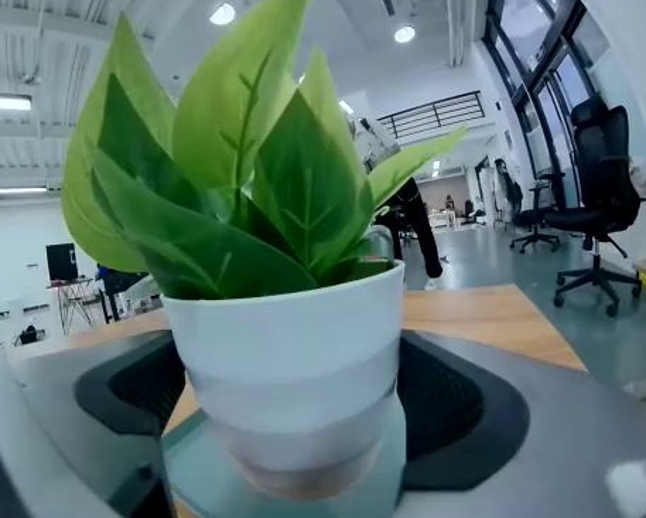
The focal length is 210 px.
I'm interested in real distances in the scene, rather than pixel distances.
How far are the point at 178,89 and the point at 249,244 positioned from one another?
7672 millimetres

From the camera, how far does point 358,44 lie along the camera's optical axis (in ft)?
13.489

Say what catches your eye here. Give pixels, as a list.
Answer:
- potted flower (286, 353)

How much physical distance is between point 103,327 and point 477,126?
7.194 metres

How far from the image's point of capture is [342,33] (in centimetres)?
367.7

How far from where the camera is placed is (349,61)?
4.765 meters

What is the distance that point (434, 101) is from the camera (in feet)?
15.915

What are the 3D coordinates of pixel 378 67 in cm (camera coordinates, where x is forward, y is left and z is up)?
(482.0, -183.1, 554.5)

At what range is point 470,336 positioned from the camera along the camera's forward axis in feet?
1.048

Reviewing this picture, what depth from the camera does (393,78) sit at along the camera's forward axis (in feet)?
16.596

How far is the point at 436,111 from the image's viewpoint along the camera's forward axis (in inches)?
189.79

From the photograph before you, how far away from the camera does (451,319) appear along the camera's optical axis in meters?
0.386

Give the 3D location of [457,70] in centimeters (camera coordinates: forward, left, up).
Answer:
(424.6, -405.1, 512.0)
